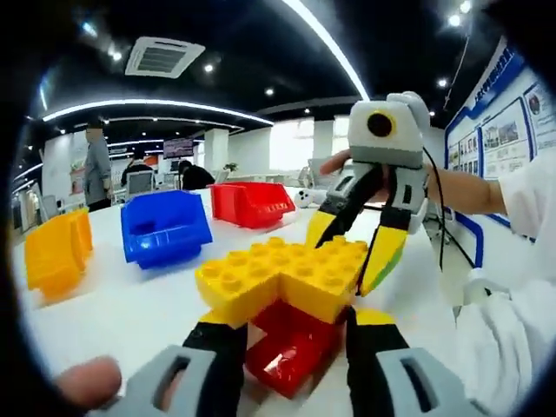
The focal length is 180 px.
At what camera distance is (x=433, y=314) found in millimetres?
114

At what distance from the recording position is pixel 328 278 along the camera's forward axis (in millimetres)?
83

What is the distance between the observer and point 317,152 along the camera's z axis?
15.104ft

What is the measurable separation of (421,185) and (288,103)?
15.594 feet

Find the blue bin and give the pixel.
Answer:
(165,228)

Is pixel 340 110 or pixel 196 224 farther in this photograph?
pixel 340 110

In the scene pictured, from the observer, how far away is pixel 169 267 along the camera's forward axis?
7.22 inches

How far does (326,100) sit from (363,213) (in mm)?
4081

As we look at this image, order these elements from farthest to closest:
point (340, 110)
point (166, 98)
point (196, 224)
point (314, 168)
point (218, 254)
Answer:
point (340, 110)
point (166, 98)
point (314, 168)
point (218, 254)
point (196, 224)

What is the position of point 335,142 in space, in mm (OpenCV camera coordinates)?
(1188, -2070, 4310)

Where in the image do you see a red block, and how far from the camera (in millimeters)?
(291, 347), 82 millimeters

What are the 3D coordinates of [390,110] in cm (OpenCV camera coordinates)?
(8.6, -9.6, 11.7)

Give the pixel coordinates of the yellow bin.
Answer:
(56, 252)

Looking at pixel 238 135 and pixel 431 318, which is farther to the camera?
pixel 238 135

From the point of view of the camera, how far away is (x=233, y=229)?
0.329 metres

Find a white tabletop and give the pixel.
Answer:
[113, 304]

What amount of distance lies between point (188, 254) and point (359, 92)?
342.2cm

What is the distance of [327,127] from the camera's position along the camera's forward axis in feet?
14.251

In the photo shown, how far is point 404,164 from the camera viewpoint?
0.143 metres

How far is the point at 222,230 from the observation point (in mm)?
323

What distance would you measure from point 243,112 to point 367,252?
4.985 m
